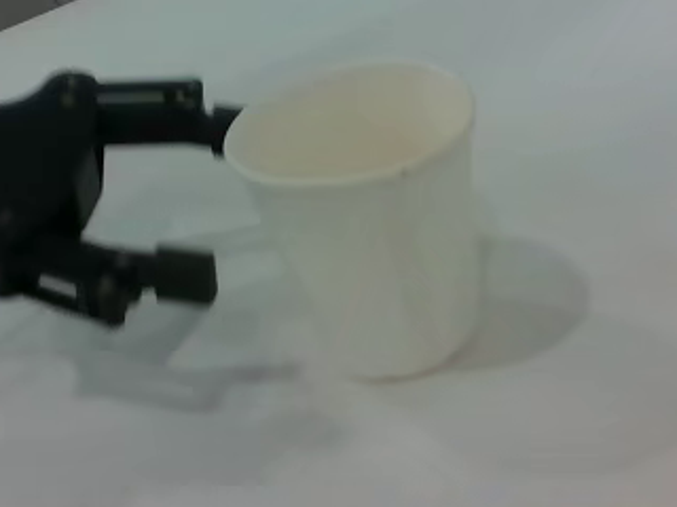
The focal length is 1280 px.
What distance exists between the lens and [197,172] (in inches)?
21.42

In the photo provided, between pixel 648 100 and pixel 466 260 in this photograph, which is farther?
pixel 648 100

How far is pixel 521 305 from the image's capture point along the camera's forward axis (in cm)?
42.5

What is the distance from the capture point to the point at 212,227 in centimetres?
50.6

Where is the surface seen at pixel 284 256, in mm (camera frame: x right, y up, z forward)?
(-16, -1, 385)

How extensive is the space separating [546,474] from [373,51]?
282 mm

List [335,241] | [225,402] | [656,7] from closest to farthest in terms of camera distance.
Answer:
[335,241]
[225,402]
[656,7]

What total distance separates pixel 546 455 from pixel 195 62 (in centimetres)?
33.0

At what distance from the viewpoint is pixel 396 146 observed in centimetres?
40.1

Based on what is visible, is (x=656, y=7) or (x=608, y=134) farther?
(x=656, y=7)

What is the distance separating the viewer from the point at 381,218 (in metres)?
0.36

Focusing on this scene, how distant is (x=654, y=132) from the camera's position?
0.49 m

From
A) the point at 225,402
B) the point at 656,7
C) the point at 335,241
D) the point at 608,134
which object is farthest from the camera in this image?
the point at 656,7

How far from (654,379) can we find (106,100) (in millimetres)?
186

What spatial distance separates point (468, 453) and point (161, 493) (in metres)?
0.09

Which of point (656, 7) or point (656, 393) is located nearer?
point (656, 393)

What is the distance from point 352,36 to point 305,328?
218 millimetres

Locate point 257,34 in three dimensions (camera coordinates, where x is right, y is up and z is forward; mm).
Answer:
(-41, 111, 642)

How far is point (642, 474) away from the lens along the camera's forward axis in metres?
0.36

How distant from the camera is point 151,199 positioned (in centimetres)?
53.3

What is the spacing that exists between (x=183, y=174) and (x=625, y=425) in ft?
0.79

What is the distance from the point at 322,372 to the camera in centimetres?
41.9

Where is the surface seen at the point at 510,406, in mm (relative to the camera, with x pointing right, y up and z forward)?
(51, -46, 389)
